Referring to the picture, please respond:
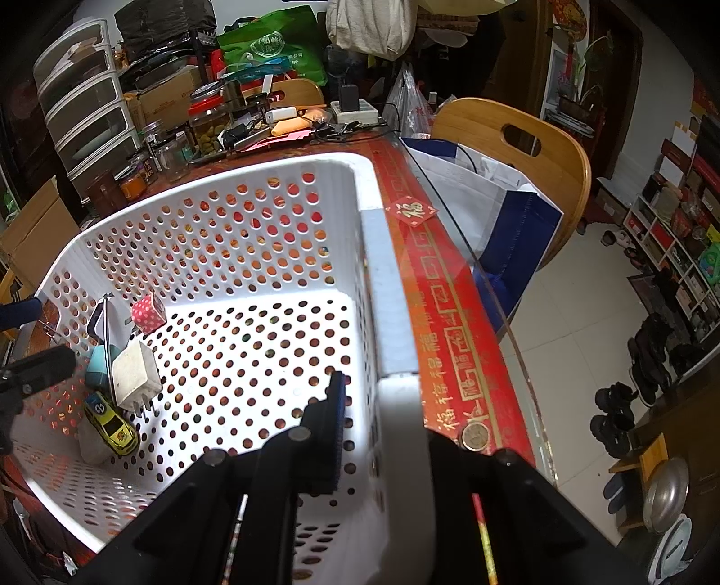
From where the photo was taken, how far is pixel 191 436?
0.538 ft

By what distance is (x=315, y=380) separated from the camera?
7.58 inches

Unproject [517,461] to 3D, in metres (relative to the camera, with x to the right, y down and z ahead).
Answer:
(0.049, 0.046, 0.064)

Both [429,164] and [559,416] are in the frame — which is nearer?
[429,164]

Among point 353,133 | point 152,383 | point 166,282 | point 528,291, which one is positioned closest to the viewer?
point 152,383

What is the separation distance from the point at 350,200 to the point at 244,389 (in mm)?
151

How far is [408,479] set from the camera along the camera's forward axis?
0.184 feet

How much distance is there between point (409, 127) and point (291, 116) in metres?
0.340

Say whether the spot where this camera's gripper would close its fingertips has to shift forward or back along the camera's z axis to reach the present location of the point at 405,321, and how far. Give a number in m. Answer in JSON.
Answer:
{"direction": "back", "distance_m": 0.052}

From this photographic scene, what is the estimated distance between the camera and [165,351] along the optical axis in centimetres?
20.8

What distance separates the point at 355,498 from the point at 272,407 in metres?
0.084

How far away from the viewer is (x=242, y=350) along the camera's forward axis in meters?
0.207

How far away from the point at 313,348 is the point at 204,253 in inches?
4.75

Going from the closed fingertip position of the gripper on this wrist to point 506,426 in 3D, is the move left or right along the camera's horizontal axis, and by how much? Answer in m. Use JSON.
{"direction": "right", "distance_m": 0.110}

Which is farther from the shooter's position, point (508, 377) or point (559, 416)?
point (559, 416)

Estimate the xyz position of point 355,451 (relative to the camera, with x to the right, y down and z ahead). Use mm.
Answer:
(-1, 91, 160)

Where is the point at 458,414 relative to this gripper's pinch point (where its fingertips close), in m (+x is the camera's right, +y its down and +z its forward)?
(0.072, 0.039, 0.051)

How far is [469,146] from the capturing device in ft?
1.656

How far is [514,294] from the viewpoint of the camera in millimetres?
487

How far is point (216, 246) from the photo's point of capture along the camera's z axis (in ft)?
0.653

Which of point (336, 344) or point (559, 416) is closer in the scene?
point (336, 344)

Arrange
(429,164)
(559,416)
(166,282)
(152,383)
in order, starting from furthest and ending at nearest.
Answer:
(559,416), (429,164), (166,282), (152,383)

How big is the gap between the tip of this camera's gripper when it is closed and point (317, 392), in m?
0.066

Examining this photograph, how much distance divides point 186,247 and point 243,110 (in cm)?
51.9

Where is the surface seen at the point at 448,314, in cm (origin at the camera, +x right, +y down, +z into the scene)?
(7.9, 0.5, 23.2)

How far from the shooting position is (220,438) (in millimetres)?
165

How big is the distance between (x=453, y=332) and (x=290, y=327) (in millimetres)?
134
